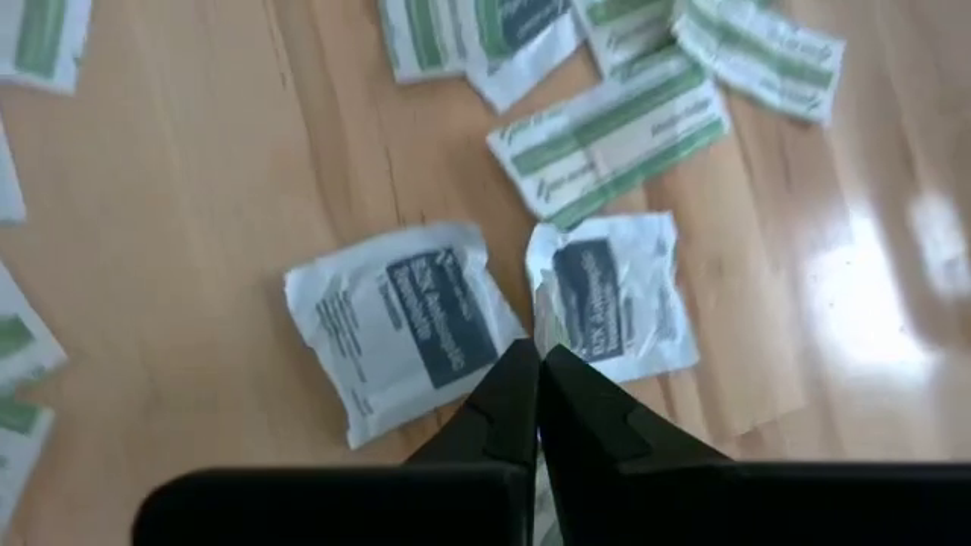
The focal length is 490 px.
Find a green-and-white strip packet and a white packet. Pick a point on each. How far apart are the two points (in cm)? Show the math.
Green-and-white strip packet: pixel (581, 152), depth ≈ 15.3 cm
White packet: pixel (410, 326), depth ≈ 13.2 cm
Offset in the image plane ≈ 7.2 cm
Depth offset = 15.3 − 13.2 = 2.1 cm
Distance = √(offset in the image plane² + depth offset²) = √(7.2² + 2.1²) = 7.5 cm
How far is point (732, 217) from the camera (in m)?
0.172
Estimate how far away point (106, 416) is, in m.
0.110
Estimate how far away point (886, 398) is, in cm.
18.9
